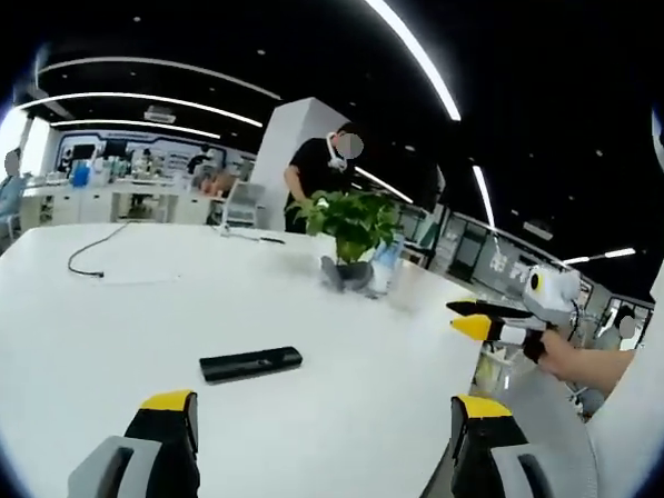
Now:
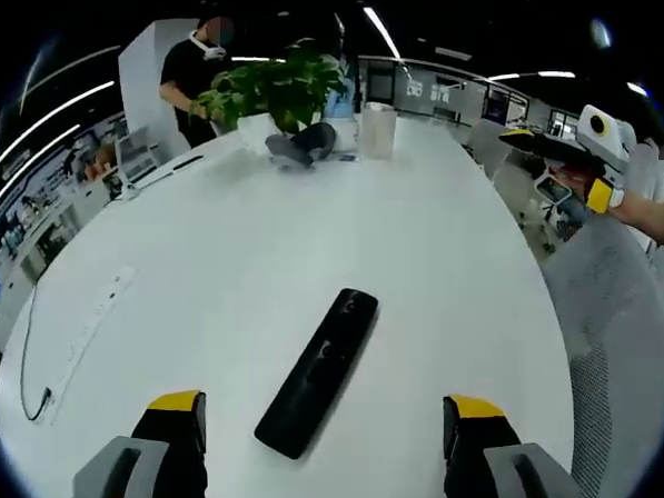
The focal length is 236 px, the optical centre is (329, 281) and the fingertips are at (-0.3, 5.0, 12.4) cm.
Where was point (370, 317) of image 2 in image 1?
[293, 364]
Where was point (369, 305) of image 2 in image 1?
[297, 359]
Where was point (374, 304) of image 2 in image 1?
[300, 360]
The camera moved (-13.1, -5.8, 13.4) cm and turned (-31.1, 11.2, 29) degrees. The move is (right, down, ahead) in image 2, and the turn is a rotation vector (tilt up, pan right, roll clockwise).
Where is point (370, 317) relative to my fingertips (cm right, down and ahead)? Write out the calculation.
In image 1: (293, 364)
Lens distortion: small
Corrected for the turn = (293, 364) rotated by (31.1, -11.2, -29) degrees = (261, 256)
Shift in x = 261 - 370 = -109 px
Pixels from centre = 261 - 329 = -68 px
Depth = (focal length * move right - pixels from centre * move ahead) / shift = (236 * (-13.1) - (-68) * 13.4) / (-109) = (-3091.6 - (-911.2)) / (-109) = -2180.4 / (-109) = 20.0 cm
Right of the camera = (x - centre x) * depth / focal length = (370 - 329) * 20.0 / 236 = 3.5 cm
Down from the camera = (y - centre y) * depth / focal length = (317 - 281) * 20.0 / 236 = 3.1 cm
From the fingertips = (right, down, depth) - fingertips = (3.5, 3.1, 20.0) - (-0.3, 5.0, 12.4) = (3.8, -1.9, 7.6) cm
Would closing now pinch that exact spot? no
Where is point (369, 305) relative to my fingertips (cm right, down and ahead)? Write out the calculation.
In image 1: (297, 359)
Lens distortion: small
Corrected for the turn = (297, 359) rotated by (31.1, -11.2, -29) degrees = (262, 250)
Shift in x = 262 - 369 = -107 px
Pixels from centre = 262 - 329 = -67 px
Depth = (focal length * move right - pixels from centre * move ahead) / shift = (236 * (-13.1) - (-67) * 13.4) / (-107) = (-3091.6 - (-897.8)) / (-107) = -2193.8 / (-107) = 20.5 cm
Right of the camera = (x - centre x) * depth / focal length = (369 - 329) * 20.5 / 236 = 3.5 cm
Down from the camera = (y - centre y) * depth / focal length = (305 - 281) * 20.5 / 236 = 2.1 cm
From the fingertips = (right, down, depth) - fingertips = (3.5, 2.1, 20.5) - (-0.3, 5.0, 12.4) = (3.8, -2.9, 8.1) cm
Would closing now pinch that exact spot? no
